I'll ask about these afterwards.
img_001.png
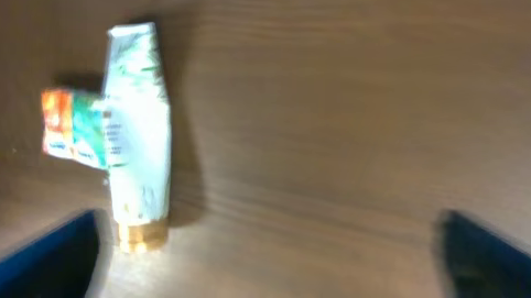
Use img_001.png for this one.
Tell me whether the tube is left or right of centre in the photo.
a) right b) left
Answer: b) left
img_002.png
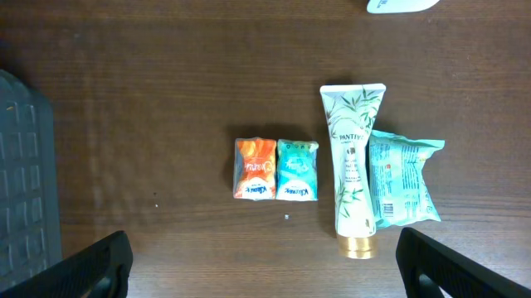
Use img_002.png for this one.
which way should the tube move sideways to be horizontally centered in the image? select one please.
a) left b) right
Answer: a) left
